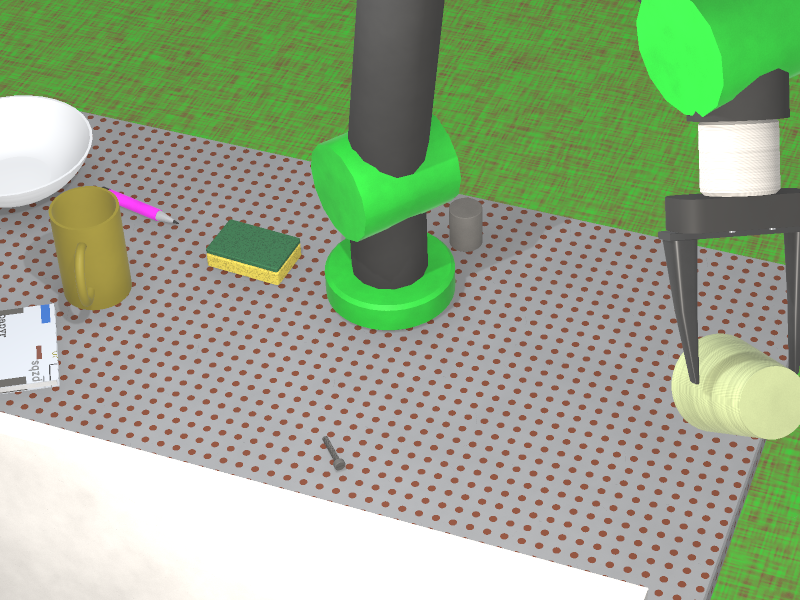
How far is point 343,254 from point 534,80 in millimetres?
1479

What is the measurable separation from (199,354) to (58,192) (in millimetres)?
329

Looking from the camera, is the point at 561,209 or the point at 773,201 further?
the point at 561,209

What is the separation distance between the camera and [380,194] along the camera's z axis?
1.937m

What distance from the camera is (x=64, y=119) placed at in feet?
7.487

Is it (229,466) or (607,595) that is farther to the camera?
(229,466)

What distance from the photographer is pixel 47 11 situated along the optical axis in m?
3.713

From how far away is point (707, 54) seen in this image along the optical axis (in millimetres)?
1477

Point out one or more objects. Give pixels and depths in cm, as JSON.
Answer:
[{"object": "cup", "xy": [737, 390], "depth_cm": 151.4}, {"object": "bolt", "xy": [337, 460], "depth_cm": 189.8}]

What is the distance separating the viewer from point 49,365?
6.603ft

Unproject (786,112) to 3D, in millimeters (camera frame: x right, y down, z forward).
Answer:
(297, -144, 1517)

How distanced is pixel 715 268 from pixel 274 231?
1.559 feet

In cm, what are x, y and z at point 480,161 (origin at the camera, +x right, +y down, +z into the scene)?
(13.6, -23.3, 332.8)

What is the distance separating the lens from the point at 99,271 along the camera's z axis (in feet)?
6.743

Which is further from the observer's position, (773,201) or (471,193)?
(471,193)

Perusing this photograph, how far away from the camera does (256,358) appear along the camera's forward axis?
2.025 metres

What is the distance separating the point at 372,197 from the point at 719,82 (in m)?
0.531

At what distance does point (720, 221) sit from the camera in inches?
59.62
